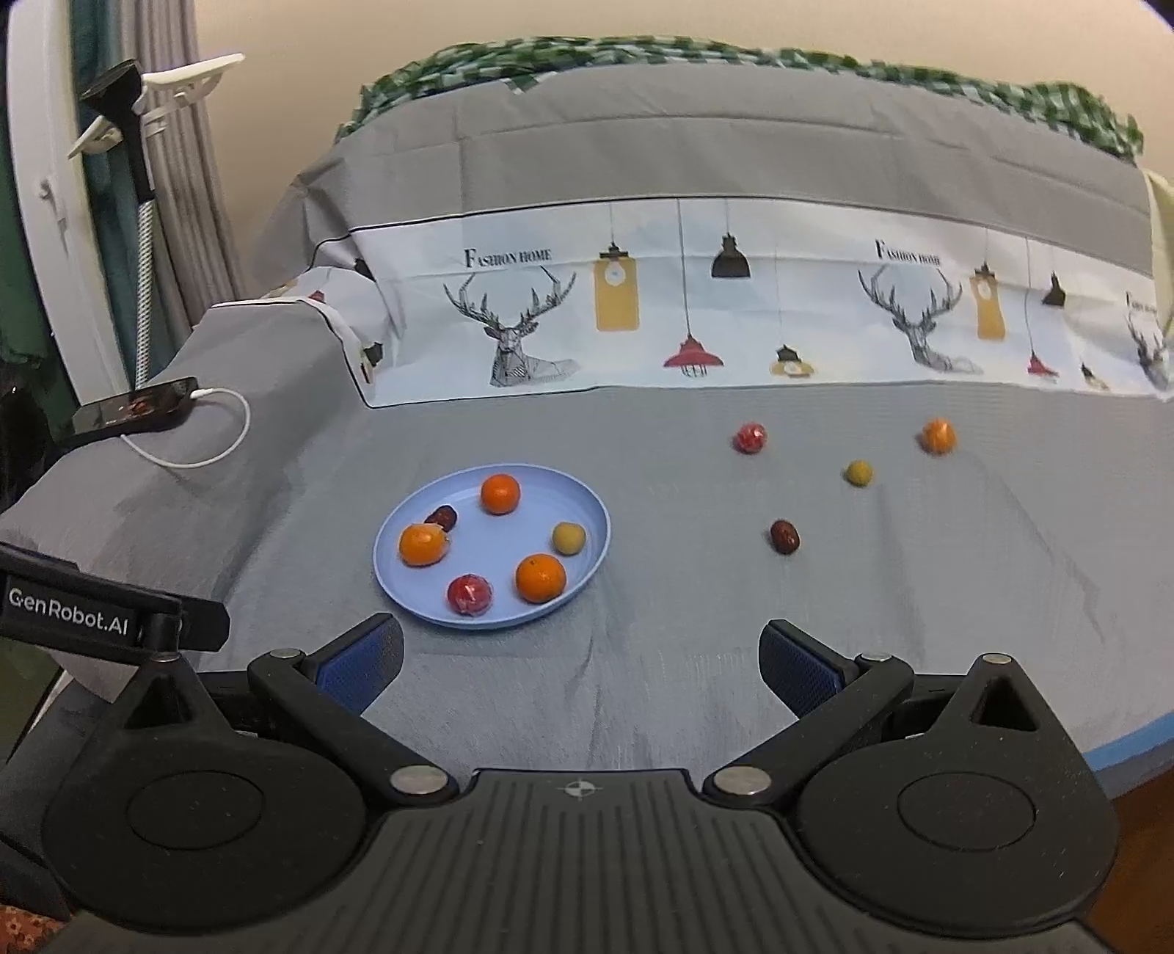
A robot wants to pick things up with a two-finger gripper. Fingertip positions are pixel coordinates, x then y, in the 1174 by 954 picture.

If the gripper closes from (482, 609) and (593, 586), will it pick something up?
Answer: No

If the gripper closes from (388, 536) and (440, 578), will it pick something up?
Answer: No

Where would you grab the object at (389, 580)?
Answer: [[494, 556], [525, 634]]

